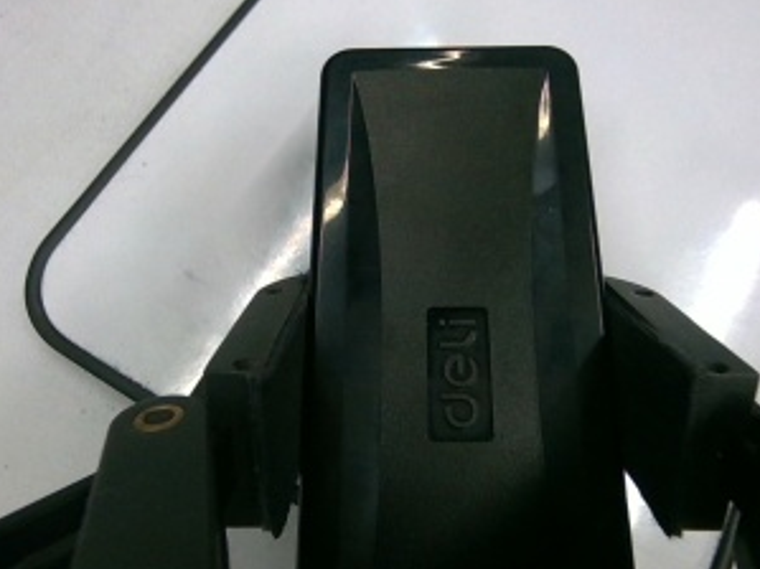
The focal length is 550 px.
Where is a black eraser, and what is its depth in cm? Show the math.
Position in the image: (456, 293)
Edge pixels: (313, 317), (601, 317)
Size in the image = 601 - 313 = 288 px
Actual size ≈ 4.2 cm
Depth = focal length · actual size / size in the image = 550 · 4.2 / 288 = 8.0 cm
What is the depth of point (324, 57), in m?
0.146
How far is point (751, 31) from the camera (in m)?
0.150
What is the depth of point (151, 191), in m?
0.134
